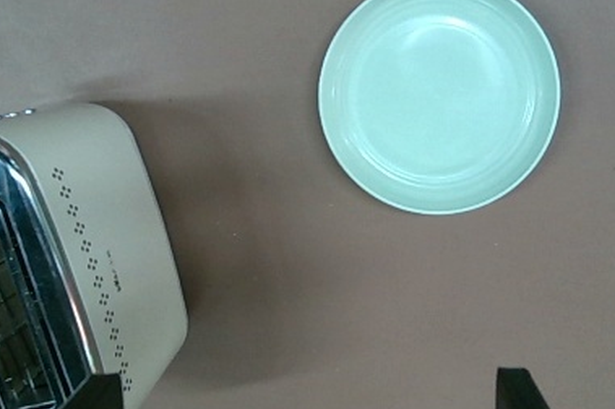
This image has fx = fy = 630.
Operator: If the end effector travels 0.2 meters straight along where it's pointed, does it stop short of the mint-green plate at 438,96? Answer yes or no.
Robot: yes
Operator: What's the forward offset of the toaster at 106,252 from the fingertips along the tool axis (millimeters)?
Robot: 284 millimeters more.
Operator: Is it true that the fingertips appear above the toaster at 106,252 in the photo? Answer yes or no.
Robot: No.
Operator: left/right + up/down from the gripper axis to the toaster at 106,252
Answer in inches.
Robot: The sideways and vertical offset from the gripper's axis to the toaster at 106,252 is 6.6 inches to the left and 1.5 inches down.
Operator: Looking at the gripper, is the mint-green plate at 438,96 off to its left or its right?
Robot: Should be right.
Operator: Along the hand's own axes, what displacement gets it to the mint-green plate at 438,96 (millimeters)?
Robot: Shift 82 millimeters to the right, 72 millimeters up and 381 millimeters forward.
